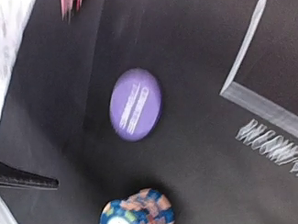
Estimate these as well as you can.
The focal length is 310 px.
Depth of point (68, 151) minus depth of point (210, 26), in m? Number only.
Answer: 0.083
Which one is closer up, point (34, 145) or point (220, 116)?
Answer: point (220, 116)
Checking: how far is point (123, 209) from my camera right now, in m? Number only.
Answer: 0.200
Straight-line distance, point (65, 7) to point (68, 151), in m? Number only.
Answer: 0.143
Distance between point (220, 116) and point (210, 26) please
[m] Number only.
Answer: 0.061
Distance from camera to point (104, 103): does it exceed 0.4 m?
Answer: No
